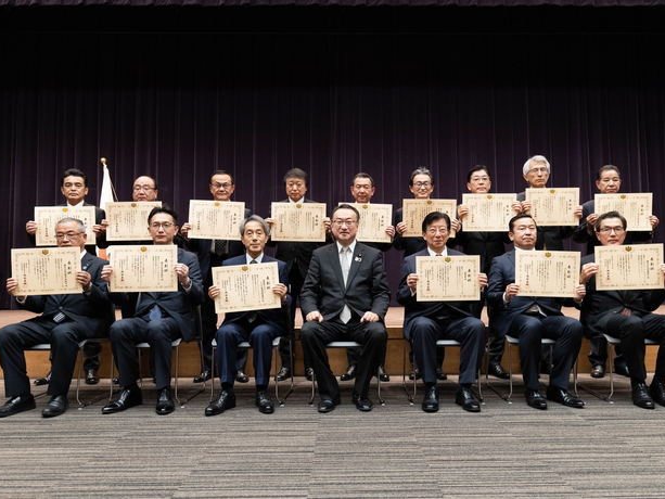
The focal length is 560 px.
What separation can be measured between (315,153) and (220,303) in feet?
16.3

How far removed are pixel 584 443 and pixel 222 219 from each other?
9.39ft

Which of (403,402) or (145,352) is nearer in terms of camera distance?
(403,402)

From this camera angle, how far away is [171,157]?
8.41m

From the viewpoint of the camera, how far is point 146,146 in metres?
8.39

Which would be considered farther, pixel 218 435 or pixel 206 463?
pixel 218 435

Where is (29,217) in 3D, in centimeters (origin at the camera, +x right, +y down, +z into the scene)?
(-445, -47, 835)

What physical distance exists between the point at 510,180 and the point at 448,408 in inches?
216

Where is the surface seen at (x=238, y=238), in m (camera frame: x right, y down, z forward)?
(-0.72, -0.09, 4.30)

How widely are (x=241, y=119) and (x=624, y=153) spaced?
5.81 metres

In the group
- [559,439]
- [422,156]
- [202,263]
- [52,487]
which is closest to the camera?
[52,487]

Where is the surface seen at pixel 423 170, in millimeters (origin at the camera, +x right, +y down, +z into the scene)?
(765, -660, 4668)

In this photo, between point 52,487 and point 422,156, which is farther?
point 422,156

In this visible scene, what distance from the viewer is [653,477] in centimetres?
236

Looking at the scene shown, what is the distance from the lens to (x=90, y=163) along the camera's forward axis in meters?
8.38

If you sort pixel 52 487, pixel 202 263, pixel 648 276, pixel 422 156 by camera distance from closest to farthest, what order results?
pixel 52 487 → pixel 648 276 → pixel 202 263 → pixel 422 156

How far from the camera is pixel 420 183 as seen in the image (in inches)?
179

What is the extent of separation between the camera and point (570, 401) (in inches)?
143

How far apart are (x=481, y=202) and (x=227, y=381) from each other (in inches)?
91.6

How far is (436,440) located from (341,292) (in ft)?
4.37

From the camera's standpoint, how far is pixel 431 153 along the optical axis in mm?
8313

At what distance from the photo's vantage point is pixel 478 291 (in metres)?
3.77

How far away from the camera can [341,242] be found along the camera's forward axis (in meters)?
4.06
